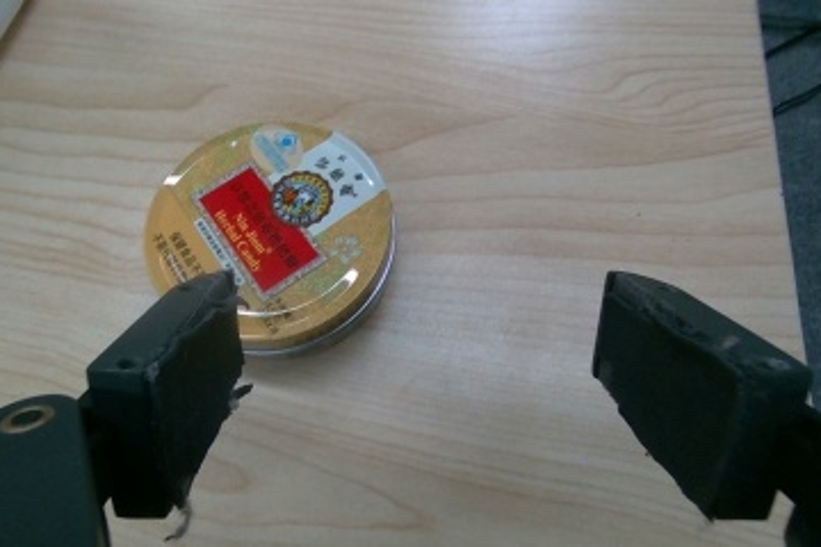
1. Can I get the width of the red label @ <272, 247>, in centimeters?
Just about 1.4 cm.
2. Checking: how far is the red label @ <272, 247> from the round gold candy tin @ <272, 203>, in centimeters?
Around 1.4 cm.
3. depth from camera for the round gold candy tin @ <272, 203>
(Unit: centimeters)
That's 14.0 cm.
